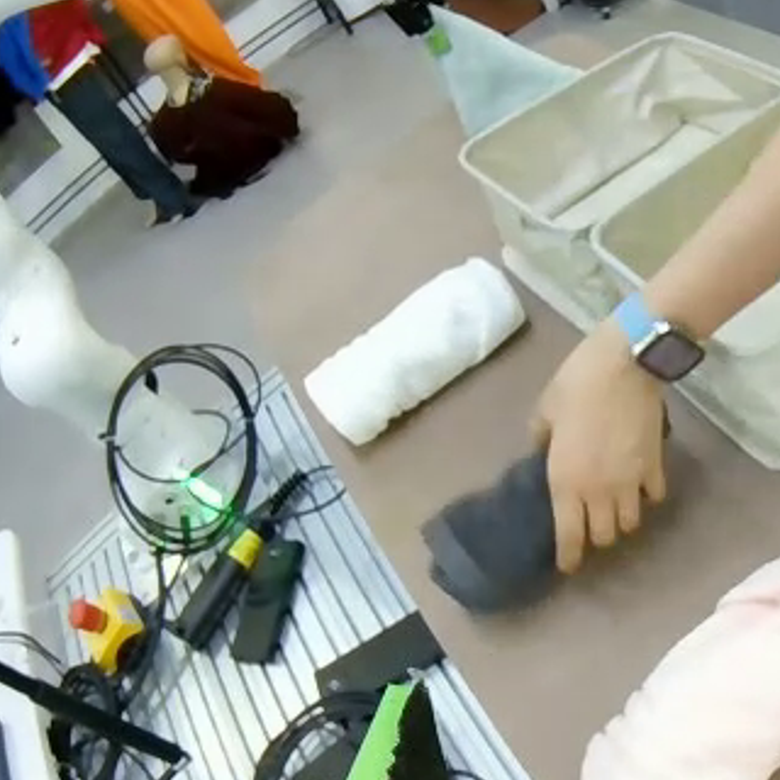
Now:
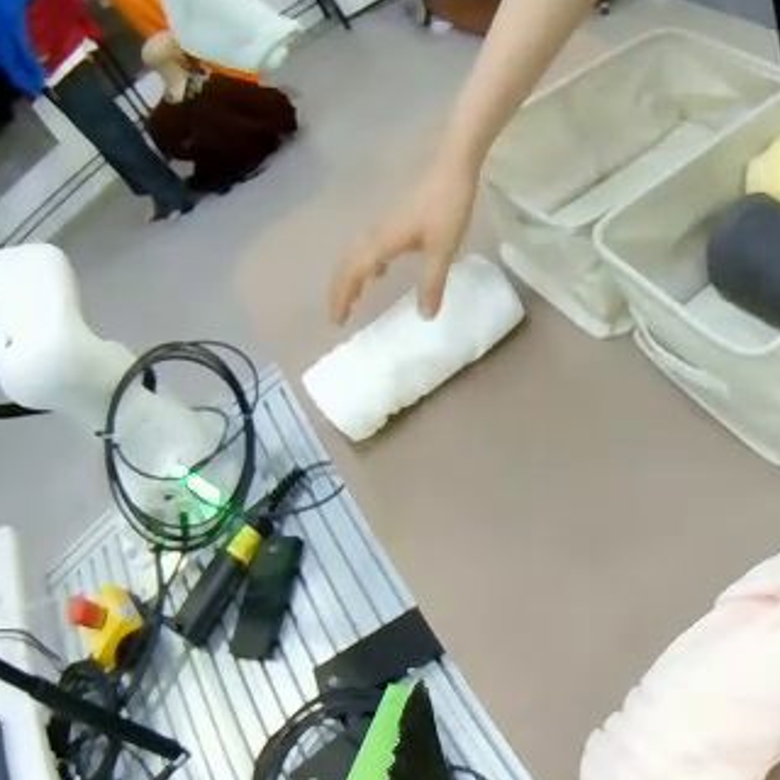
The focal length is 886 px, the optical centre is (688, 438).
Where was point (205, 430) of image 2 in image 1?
[207, 433]
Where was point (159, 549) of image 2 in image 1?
[160, 552]
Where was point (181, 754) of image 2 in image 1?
[182, 757]
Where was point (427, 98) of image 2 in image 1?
[429, 103]
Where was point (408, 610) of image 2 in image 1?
[409, 614]
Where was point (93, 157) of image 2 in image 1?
[96, 160]
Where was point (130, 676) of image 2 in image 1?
[131, 679]
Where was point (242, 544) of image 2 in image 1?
[243, 548]
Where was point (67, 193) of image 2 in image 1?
[69, 197]
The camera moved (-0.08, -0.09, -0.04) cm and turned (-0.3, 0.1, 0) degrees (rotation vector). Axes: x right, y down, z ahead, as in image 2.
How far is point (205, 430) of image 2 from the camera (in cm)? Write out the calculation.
Same point in image 1: (207, 433)
Lens distortion: too large to triangulate
Estimated depth ≈ 101.1 cm
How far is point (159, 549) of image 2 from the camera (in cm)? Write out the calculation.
Same point in image 1: (160, 552)
Lens distortion: too large to triangulate
Estimated depth ≈ 94.8 cm
